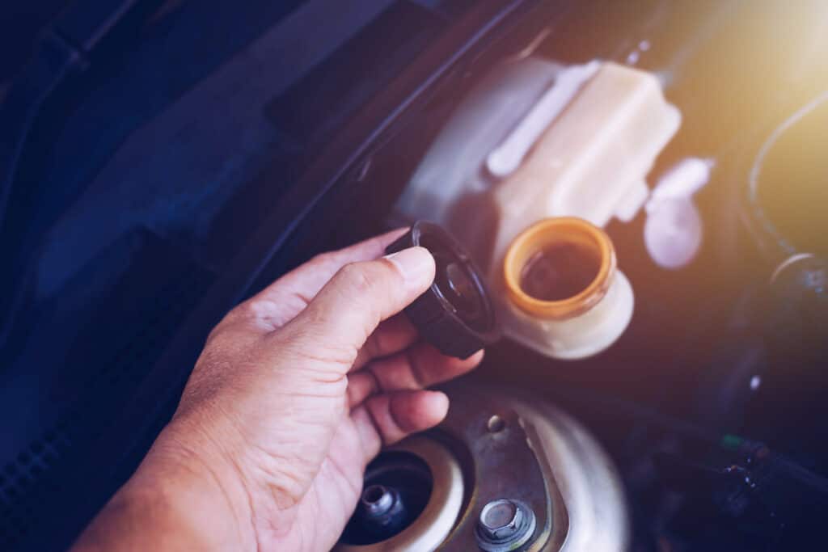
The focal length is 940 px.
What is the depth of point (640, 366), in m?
0.401
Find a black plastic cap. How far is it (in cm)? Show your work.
Location: (449, 296)
Opposite edges: (421, 221), (473, 353)
Apparent size = √((473 − 421)² + (353 − 221)²) = 142 px
Actual size ≈ 5.2 cm
Depth = focal length × actual size ÷ apparent size = 940 × 5.2 ÷ 142 = 34.4 cm
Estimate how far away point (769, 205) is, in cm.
38.0
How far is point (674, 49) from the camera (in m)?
0.432
